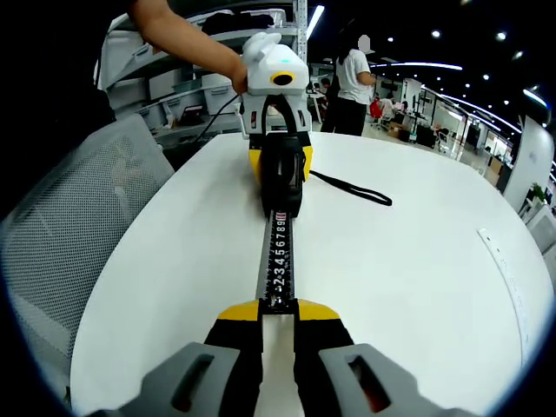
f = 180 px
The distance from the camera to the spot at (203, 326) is 4.6 inches.
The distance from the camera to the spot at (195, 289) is 5.6 inches.
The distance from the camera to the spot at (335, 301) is 5.4 inches.
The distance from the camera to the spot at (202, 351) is 2.0 inches.
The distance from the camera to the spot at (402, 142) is 130.9 inches.
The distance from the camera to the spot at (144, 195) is 10.3 inches.
